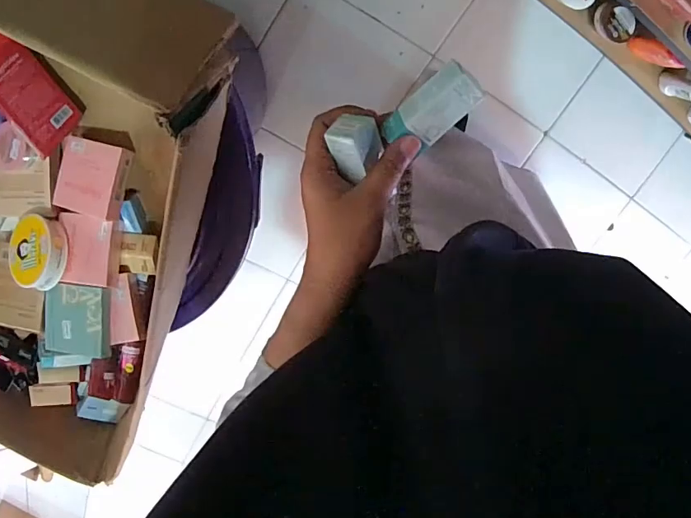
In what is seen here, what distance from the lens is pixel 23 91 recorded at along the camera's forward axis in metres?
0.44

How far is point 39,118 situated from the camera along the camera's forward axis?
45.8cm

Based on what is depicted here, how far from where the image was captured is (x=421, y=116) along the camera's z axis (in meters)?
0.33

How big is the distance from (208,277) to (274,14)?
1.752ft

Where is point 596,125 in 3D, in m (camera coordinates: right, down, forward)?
(0.544, -0.289, 0.981)

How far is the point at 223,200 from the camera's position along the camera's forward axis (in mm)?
584

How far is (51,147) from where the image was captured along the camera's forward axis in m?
0.48

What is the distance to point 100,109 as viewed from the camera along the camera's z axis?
1.680ft

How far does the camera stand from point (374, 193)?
0.34 metres

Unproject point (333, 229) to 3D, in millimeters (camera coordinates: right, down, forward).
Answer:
(-8, -20, 346)

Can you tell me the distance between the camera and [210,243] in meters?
0.61

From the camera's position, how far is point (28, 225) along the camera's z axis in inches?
19.90

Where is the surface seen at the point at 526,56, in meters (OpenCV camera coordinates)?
(0.357, -0.408, 0.917)
